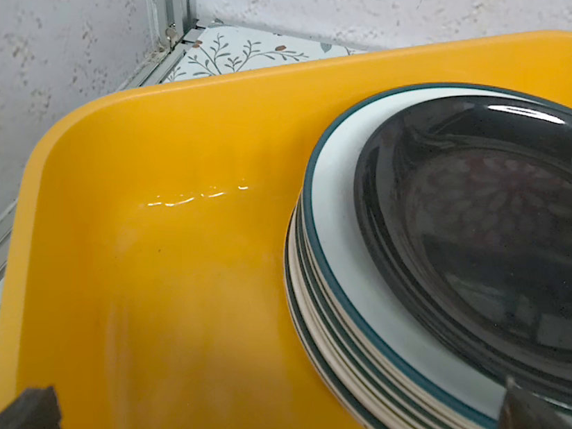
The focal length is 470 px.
> Let me know the depth of the glossy black plate near [566, 254]. (Unit: cm) Tell me briefly.
The camera is 20.0cm from the glossy black plate near [566, 254].
> Give an estimate of the distance between the glossy black plate near [566, 254] and pixel [500, 245]. (Unit: cm) Tell me briefly.
They're about 2.7cm apart.
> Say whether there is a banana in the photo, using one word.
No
> How far does pixel [500, 245] lie from the point of view of this shot in cm? Tell me briefly.
Close to 20.1cm.
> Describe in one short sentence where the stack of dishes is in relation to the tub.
The stack of dishes is inside the tub.
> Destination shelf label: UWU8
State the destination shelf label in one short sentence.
The destination shelf label is UWU8.
> ok so pixel [135, 342] and pixel [458, 425], which one is further away from the camera in this shot
Tell me briefly.
pixel [135, 342]
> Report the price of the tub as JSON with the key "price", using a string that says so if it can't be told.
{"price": "can't tell from the photo"}
